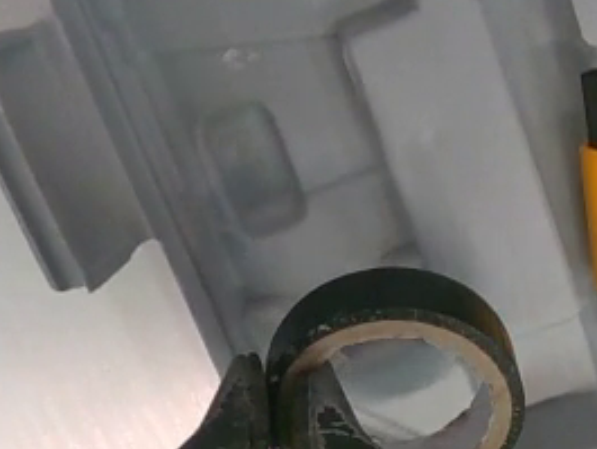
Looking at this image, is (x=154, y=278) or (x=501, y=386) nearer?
(x=501, y=386)

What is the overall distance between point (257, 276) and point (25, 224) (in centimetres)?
4.9

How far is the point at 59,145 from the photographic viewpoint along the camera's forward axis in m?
0.143

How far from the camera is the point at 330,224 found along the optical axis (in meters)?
0.168

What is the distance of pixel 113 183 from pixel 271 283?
3.8 centimetres

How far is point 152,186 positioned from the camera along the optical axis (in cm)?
15.5

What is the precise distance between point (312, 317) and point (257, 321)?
0.035 m

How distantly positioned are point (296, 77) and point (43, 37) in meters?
0.044

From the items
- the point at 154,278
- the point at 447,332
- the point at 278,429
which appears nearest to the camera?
the point at 278,429

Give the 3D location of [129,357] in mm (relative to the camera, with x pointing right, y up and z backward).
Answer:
(-36, -28, -184)

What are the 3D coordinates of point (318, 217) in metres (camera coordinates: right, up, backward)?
(0.004, 0.001, -0.168)

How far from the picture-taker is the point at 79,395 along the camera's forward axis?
0.614 feet

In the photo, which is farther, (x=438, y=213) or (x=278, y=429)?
(x=438, y=213)

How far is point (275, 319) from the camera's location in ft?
0.560

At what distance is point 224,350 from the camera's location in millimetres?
163

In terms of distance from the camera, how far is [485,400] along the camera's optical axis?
14.7 cm

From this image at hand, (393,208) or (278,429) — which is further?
(393,208)

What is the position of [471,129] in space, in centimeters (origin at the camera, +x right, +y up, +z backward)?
(3.0, 1.6, -15.4)

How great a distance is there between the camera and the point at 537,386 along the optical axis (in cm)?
17.6

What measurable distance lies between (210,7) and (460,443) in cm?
8.8

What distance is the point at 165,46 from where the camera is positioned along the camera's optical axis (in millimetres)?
162

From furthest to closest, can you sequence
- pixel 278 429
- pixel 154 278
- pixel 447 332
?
pixel 154 278 → pixel 447 332 → pixel 278 429
